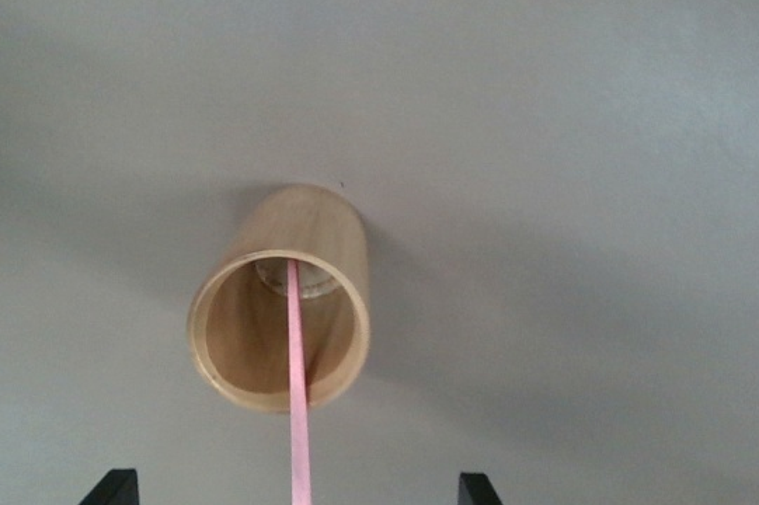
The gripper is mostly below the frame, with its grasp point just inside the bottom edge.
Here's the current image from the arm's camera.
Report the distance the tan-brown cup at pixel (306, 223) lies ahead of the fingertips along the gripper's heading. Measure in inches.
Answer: Projected onto the approach axis, the distance from the fingertips to the tan-brown cup comes to 4 inches.
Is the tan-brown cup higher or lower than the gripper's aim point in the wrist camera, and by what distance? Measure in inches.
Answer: On the wrist cam picture, the tan-brown cup is away from where the fingers aim, vertically, by 3 inches up.
